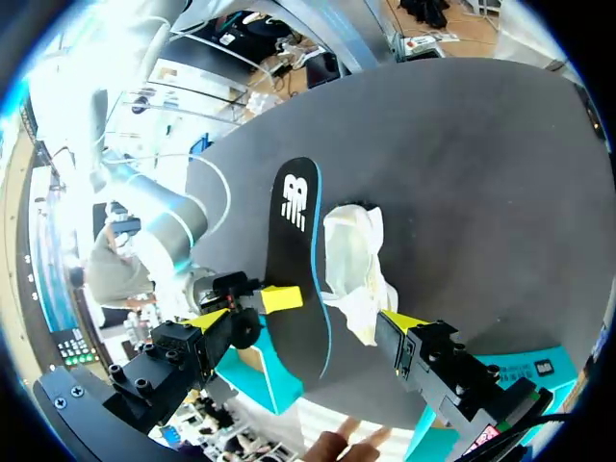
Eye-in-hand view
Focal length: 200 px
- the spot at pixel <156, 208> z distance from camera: 13 inches.
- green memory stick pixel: Green memory stick not found.
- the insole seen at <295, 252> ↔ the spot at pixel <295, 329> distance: 4 inches.
